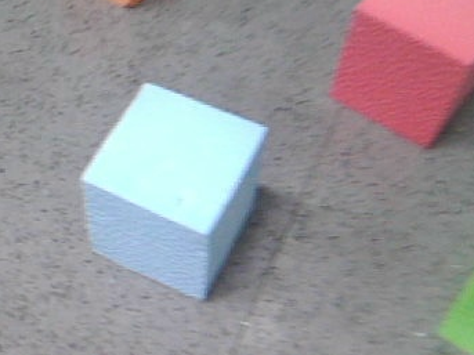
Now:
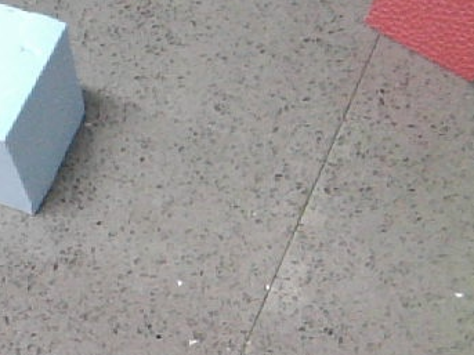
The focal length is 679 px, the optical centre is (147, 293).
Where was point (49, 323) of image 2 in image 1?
[39, 352]
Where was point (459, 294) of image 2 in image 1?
[420, 334]
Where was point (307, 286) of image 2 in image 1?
[280, 323]
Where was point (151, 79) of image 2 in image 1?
hidden
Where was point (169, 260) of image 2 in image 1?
[154, 297]
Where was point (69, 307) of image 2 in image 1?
[59, 337]
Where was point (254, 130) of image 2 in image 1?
hidden
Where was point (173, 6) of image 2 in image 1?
[161, 76]
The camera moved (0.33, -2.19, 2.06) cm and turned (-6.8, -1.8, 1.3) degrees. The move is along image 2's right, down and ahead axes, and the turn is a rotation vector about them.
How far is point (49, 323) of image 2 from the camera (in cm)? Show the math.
Match in image 1: (39, 352)
Lens distortion: small
Without the rotation = (39, 352) rotated by (6.8, 1.8, -1.3) degrees = (62, 273)
Disparity in y = 273 - 323 = -50 px
Pixels from centre = 273 - 293 = -20 px
Depth = (focal length * move down - pixels from centre * move ahead) / disparity = (679 * (-2.19) - (-20) * 2.06) / (-50) = (-1487.01 - (-41.2)) / (-50) = -1445.81 / (-50) = 28.9 cm
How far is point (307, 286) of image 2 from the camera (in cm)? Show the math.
Match in image 1: (280, 323)
Lens distortion: small
Without the rotation = (280, 323) rotated by (6.8, 1.8, -1.3) degrees = (302, 239)
Disparity in y = 239 - 286 = -47 px
Pixels from centre = 239 - 293 = -54 px
Depth = (focal length * move down - pixels from centre * move ahead) / disparity = (679 * (-2.19) - (-54) * 2.06) / (-47) = (-1487.01 - (-111.24)) / (-47) = -1375.77 / (-47) = 29.3 cm
